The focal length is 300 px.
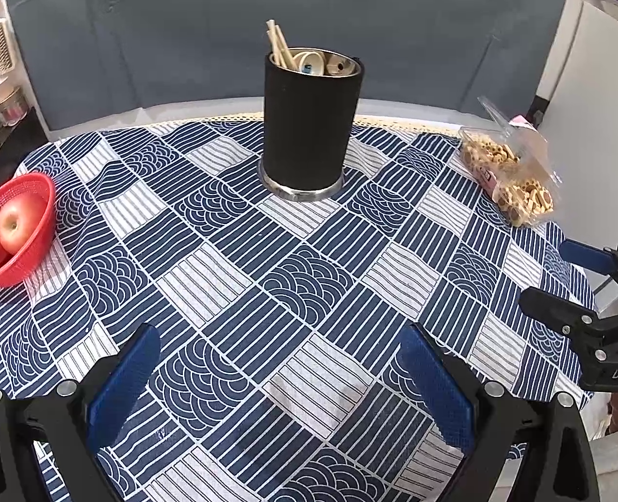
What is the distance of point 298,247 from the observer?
0.320 meters

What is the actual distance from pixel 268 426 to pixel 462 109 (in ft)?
2.310

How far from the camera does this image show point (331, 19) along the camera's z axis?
1.263 feet

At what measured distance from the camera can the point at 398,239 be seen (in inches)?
13.58

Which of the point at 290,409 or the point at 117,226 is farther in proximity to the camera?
the point at 117,226

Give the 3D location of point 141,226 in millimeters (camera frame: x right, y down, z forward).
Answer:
(-193, -27, 306)

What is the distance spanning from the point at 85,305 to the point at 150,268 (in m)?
0.084

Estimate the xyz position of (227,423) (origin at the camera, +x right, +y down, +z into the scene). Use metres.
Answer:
(-0.063, 0.143, 0.210)

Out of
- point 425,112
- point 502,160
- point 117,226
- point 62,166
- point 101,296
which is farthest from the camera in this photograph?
point 425,112

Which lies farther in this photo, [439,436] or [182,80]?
[182,80]

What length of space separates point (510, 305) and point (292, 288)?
0.275m

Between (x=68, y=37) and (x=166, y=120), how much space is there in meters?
0.263

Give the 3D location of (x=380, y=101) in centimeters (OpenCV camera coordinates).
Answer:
(14.6, -29.2, 52.6)

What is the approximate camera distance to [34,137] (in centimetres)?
37.4

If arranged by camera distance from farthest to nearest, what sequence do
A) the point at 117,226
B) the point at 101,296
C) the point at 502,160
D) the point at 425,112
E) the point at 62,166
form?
the point at 425,112 → the point at 502,160 → the point at 62,166 → the point at 117,226 → the point at 101,296

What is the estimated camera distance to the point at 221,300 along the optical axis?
10.75 inches

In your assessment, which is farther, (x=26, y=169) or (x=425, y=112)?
(x=425, y=112)

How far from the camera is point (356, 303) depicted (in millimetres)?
290

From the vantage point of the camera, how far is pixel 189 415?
0.208m

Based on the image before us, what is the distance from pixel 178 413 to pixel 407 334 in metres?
0.203

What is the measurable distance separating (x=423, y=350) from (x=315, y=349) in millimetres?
174

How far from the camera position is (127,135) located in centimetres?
40.1

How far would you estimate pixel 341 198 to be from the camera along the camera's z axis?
1.219 feet
